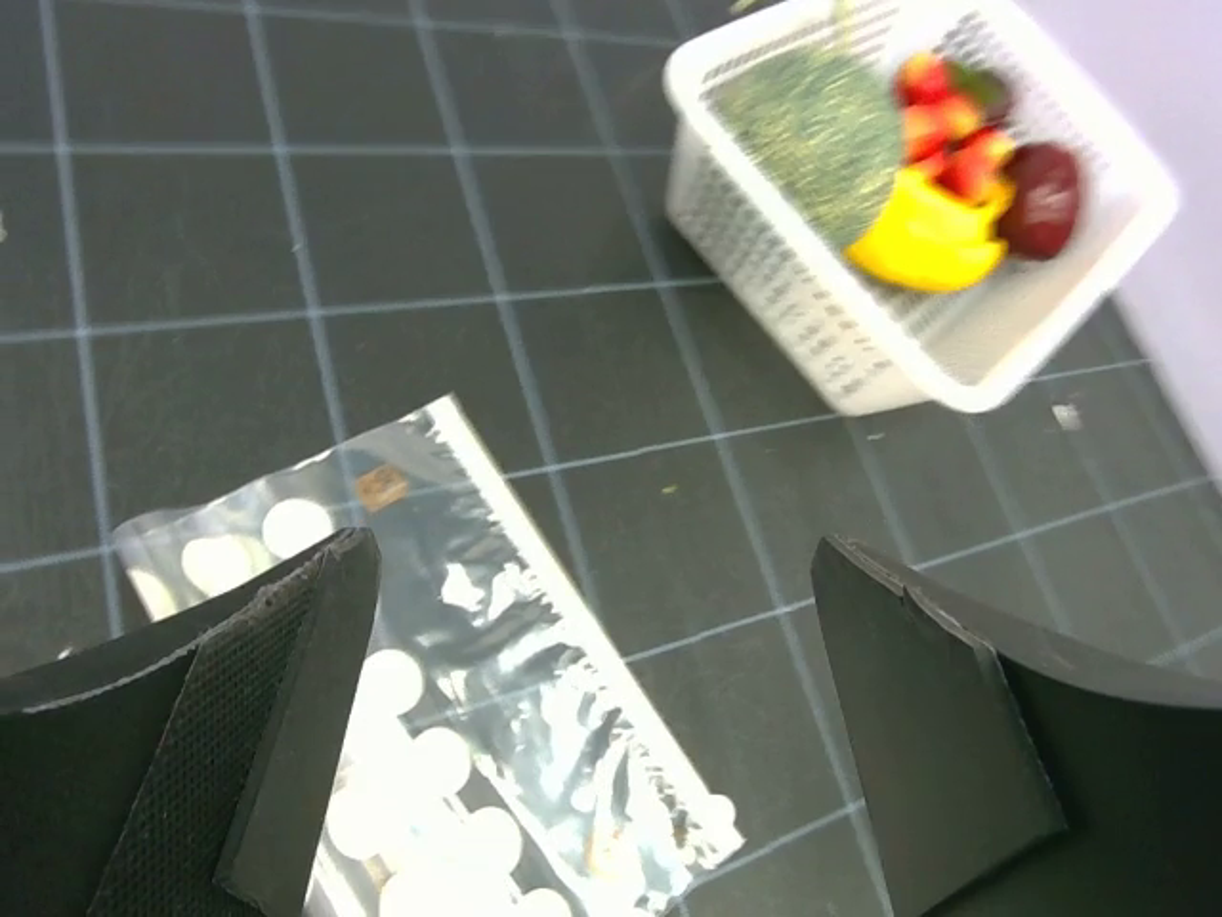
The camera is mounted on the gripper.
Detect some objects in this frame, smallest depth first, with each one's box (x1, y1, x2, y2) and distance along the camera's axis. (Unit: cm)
clear plastic bag: [116, 399, 743, 917]; 34.1 cm
green avocado: [710, 48, 903, 250]; 39.2 cm
white plastic basket: [664, 0, 1178, 415]; 41.7 cm
red strawberry: [903, 105, 947, 162]; 48.2 cm
yellow toy banana: [846, 168, 1012, 292]; 48.5 cm
red strawberry: [897, 52, 953, 105]; 49.2 cm
dark red fruit: [997, 143, 1083, 260]; 53.7 cm

